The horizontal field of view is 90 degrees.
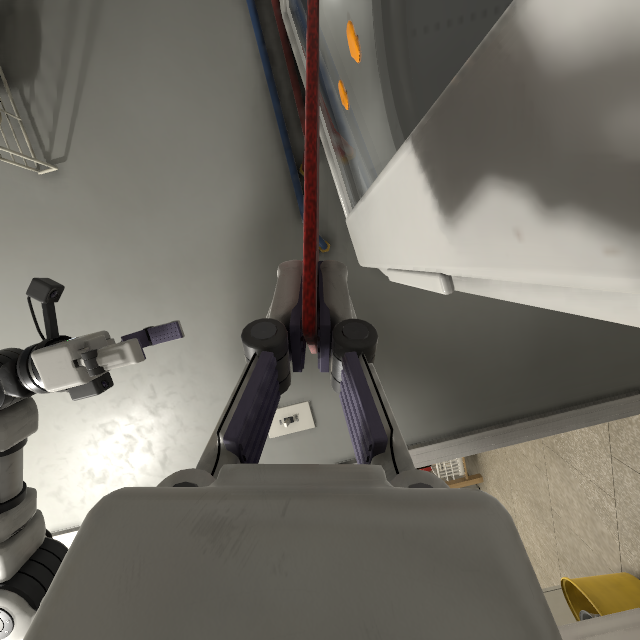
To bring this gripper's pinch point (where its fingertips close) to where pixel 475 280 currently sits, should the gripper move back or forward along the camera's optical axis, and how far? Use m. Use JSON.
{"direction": "forward", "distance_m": 0.120}

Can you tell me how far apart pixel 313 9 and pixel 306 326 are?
0.12 m

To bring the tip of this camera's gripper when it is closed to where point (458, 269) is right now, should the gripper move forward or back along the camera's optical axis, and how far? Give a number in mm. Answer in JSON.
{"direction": "forward", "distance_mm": 70}

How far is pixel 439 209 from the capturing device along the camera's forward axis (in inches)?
7.94

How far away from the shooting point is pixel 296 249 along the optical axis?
27.21 inches

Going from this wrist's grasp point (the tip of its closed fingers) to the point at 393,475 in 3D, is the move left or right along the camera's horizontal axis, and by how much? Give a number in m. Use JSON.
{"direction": "right", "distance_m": 0.021}

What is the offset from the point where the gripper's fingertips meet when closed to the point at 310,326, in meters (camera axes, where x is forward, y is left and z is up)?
(-0.039, 0.000, -0.010)

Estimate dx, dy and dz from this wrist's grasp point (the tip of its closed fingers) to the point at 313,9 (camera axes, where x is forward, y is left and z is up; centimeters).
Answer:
(-2.1, -0.1, 10.5)

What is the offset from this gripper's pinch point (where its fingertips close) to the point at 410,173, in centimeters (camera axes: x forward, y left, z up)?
(9.2, -6.8, 9.7)

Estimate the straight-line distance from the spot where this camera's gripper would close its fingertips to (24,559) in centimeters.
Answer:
60.6

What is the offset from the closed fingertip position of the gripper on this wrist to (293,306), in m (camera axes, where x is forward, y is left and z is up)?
(-0.023, 0.006, -0.003)

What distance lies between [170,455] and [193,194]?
0.61 meters

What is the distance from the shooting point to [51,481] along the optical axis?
777 mm

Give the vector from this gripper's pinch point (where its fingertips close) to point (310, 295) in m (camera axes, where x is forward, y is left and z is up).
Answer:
(-0.038, 0.000, 0.000)

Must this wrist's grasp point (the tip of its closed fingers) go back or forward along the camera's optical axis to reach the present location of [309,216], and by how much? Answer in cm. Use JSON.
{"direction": "back", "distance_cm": 3.4}

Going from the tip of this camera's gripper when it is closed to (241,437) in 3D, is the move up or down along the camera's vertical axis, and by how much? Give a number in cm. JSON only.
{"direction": "down", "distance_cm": 3.6}

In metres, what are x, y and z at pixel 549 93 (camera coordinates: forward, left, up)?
(0.099, -0.072, 0.071)

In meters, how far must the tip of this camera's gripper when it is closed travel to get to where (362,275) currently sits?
0.58

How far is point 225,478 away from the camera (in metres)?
0.06
